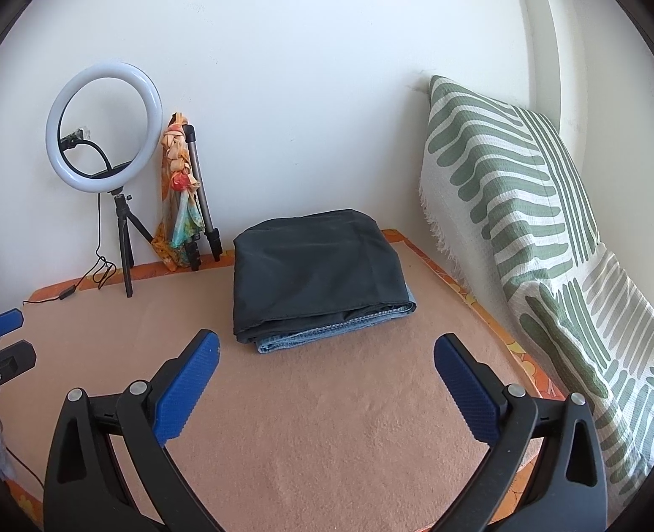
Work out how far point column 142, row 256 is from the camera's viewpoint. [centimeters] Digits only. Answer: 51.9
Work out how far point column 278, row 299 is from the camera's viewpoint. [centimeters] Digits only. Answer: 33.2
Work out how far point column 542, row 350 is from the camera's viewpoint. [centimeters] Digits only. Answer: 33.0
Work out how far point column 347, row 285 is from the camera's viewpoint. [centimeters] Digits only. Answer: 35.0
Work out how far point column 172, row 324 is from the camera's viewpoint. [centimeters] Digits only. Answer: 37.1
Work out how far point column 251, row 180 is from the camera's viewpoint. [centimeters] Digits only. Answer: 52.8
